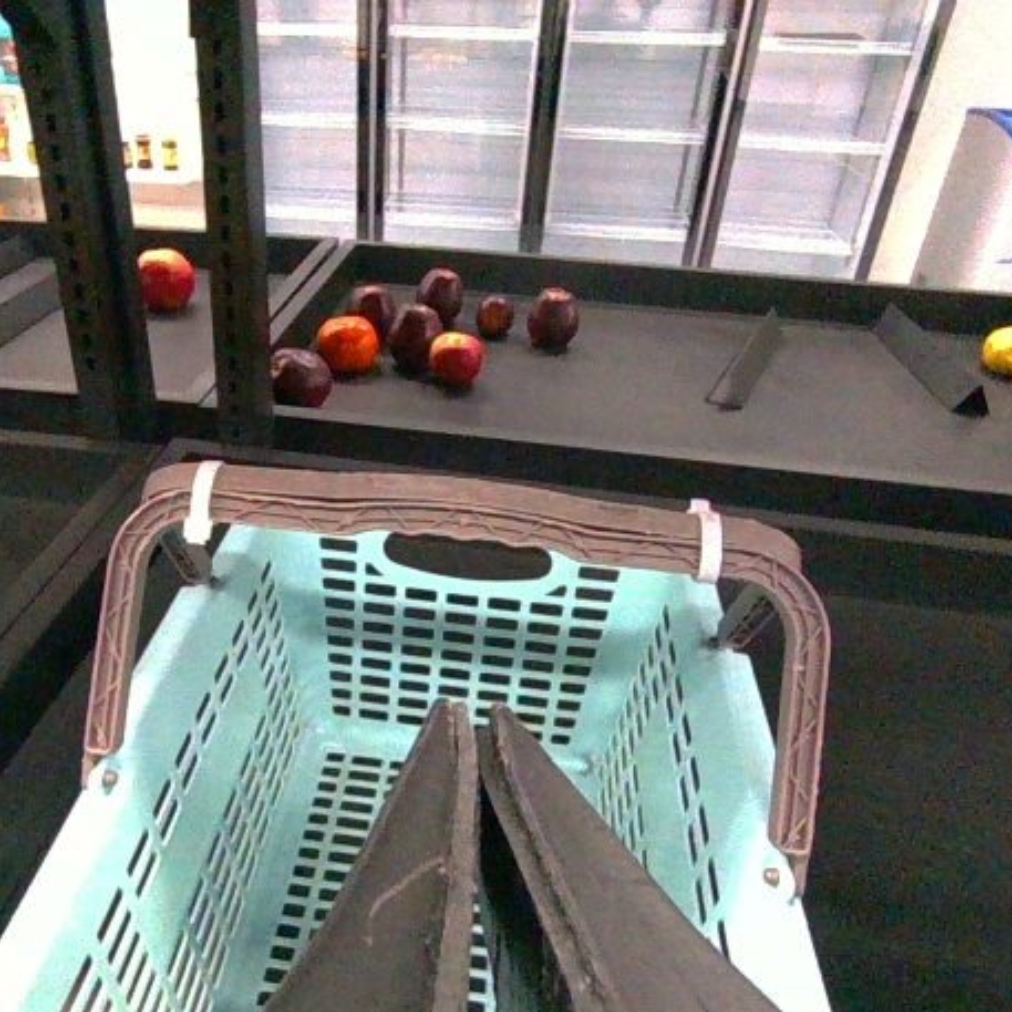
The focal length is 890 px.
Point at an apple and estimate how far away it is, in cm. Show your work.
Location: (417, 326)
Edge pixels: (401, 368), (425, 307)
Size in the image = √((425 − 401)² + (368 − 307)²) = 66 px
True size ≈ 9.8 cm
Depth = focal length × true size ÷ size in the image = 890 × 9.8 ÷ 66 = 132.2 cm
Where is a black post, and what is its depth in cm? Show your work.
Location: (240, 342)
Edge pixels: (206, 224), (264, 222)
Size in the image = √((264 − 206)² + (224 − 222)²) = 58 px
True size ≈ 5.1 cm
Depth = focal length × true size ÷ size in the image = 890 × 5.1 ÷ 58 = 78.3 cm
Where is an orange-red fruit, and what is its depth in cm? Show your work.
Location: (348, 342)
Edge pixels: (315, 344), (379, 344)
Size in the image = 379 − 315 = 64 px
True size ≈ 9.3 cm
Depth = focal length × true size ÷ size in the image = 890 × 9.3 ÷ 64 = 129.3 cm
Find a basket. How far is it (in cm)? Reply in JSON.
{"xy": [244, 754], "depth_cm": 50.3}
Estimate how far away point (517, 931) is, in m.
0.08
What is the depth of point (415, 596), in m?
0.58
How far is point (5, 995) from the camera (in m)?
0.28
